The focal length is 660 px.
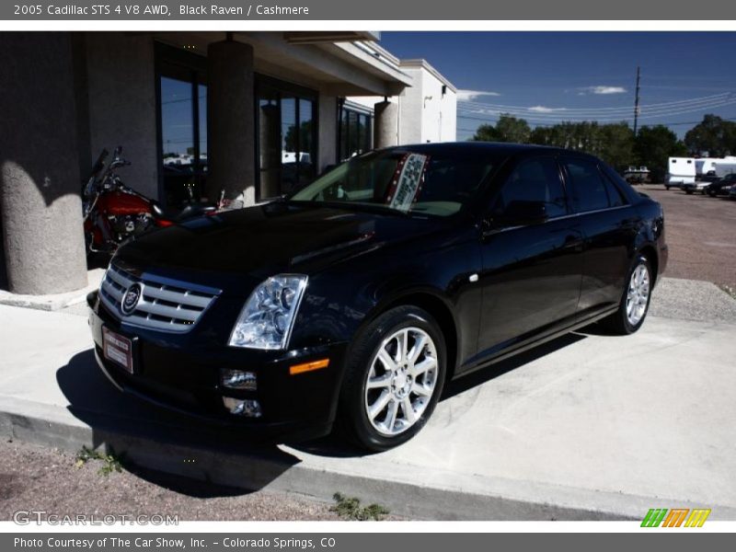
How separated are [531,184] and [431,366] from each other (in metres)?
1.58

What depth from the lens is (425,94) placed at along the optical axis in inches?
1110

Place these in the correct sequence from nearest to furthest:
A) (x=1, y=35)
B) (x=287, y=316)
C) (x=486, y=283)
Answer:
(x=287, y=316)
(x=486, y=283)
(x=1, y=35)

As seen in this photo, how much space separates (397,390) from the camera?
3.36 metres

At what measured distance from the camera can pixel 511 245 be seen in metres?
3.96

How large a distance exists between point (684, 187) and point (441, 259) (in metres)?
48.9

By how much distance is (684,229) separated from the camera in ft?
56.6

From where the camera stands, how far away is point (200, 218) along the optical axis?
4156 millimetres

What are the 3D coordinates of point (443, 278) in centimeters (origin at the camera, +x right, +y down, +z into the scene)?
(40, 1, 347)

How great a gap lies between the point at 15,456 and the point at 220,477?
3.82 ft

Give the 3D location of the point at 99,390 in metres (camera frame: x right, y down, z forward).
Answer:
(-1.63, 0.70, 4.01)

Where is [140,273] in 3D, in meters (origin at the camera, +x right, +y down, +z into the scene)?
(-1.13, -0.01, 3.28)

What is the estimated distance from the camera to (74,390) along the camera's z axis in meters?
4.01

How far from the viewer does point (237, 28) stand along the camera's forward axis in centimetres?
954

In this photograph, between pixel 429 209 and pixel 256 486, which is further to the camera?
pixel 429 209

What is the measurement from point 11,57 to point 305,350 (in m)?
4.49

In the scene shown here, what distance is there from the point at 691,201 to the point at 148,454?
34.7m

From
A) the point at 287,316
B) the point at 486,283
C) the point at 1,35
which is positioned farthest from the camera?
the point at 1,35

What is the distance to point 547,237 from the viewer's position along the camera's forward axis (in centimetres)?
427

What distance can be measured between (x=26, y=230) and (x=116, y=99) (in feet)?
14.2

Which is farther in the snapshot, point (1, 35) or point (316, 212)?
point (1, 35)

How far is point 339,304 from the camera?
298 centimetres

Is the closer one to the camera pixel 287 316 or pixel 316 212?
pixel 287 316
